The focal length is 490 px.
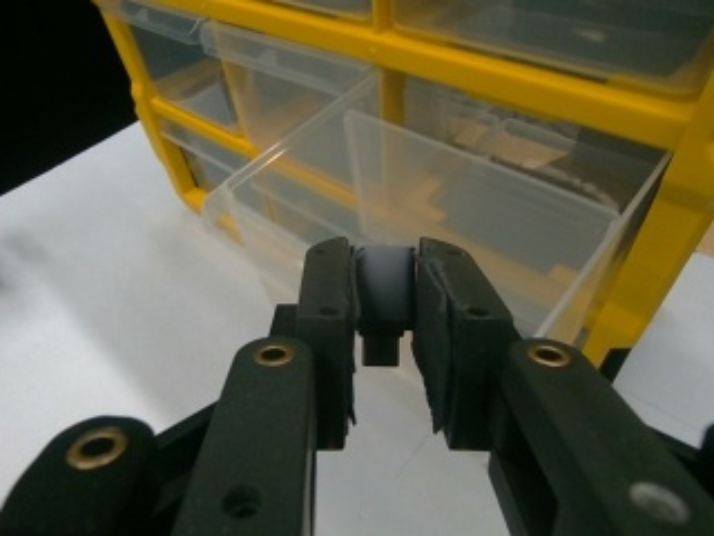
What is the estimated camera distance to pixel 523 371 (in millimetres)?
68

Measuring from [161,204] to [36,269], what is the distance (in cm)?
12.8

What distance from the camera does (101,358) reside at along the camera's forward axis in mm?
367

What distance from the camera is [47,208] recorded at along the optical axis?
0.499m

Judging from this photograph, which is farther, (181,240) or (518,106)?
(181,240)

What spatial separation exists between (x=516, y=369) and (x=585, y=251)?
0.112 metres

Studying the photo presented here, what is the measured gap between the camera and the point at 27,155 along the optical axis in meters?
0.818

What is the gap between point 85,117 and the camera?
2.851ft

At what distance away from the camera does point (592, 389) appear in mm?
65

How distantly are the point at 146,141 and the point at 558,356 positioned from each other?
0.595m

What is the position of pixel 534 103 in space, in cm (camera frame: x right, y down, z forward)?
(6.2, -5.8, 17.2)

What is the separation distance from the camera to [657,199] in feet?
0.520

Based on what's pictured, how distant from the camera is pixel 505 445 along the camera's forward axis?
0.074 metres

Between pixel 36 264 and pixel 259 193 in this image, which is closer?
pixel 259 193

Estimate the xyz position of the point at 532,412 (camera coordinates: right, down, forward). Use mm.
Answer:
(23, 19, 64)

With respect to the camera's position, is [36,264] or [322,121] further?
[36,264]

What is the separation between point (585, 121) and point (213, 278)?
0.324 m
